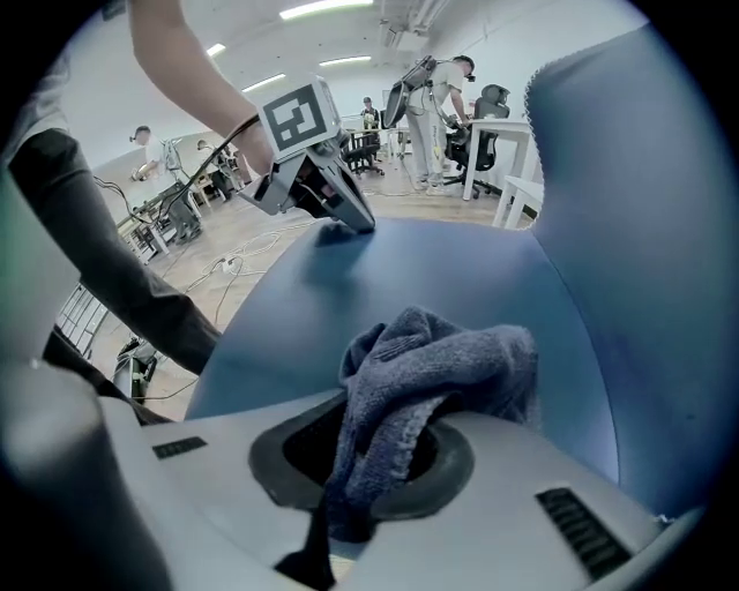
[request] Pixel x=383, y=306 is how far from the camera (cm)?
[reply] Approximately 15.5cm.
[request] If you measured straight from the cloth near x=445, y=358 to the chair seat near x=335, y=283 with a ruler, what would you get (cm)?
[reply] ~12.8cm
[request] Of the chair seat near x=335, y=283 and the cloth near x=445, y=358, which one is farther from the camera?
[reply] The more distant is the chair seat.
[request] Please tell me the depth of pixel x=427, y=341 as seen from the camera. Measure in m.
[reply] I'd estimate 0.102m.
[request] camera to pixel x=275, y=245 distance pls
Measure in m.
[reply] I'd say 1.148m.
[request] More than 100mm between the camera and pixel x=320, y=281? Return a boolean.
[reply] true
